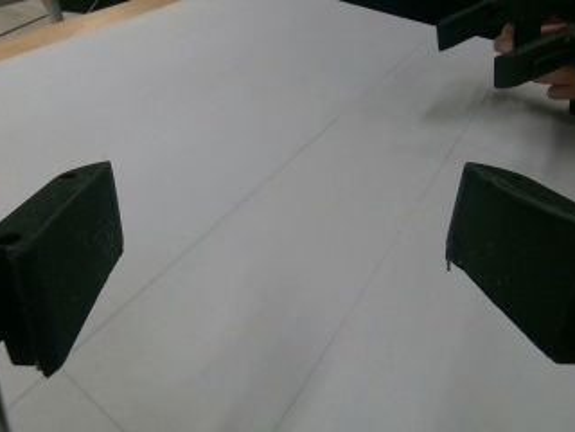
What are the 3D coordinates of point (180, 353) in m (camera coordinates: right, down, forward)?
(-0.049, 0.063, 0.174)

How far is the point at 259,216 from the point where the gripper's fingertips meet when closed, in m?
0.136

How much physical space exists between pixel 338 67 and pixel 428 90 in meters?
0.092

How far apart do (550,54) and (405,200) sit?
0.132 meters

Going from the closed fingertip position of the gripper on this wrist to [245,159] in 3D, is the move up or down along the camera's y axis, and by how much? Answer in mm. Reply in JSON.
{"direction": "up", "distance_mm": 37}

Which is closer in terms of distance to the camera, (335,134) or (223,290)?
(223,290)

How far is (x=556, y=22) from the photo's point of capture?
321 millimetres

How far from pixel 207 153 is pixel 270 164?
47 mm

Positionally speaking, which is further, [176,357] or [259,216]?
[259,216]

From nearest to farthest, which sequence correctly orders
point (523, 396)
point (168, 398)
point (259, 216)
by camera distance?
1. point (168, 398)
2. point (523, 396)
3. point (259, 216)

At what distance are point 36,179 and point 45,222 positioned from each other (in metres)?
0.216

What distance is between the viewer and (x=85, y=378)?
160mm

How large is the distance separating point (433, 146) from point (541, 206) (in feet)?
0.847

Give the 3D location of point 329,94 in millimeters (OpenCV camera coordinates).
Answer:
(38, -113, 366)

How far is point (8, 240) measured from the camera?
63mm

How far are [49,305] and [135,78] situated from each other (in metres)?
0.334

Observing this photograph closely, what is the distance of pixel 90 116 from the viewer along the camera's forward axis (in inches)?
11.84

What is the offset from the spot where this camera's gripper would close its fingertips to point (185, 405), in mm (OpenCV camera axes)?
(-39, 83, 51)

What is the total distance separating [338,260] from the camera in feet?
0.738

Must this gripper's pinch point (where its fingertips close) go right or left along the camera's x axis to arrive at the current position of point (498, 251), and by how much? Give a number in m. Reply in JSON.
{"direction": "right", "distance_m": 0.048}

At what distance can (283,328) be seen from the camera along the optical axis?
0.623ft

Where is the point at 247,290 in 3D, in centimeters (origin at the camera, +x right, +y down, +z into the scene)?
(-2.2, 3.9, 20.3)

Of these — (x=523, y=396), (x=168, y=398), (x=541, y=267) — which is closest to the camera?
(x=541, y=267)

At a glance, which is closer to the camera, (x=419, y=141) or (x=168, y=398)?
(x=168, y=398)

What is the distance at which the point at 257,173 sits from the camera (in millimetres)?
273

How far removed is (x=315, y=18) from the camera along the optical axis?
505 mm

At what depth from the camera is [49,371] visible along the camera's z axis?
69 mm
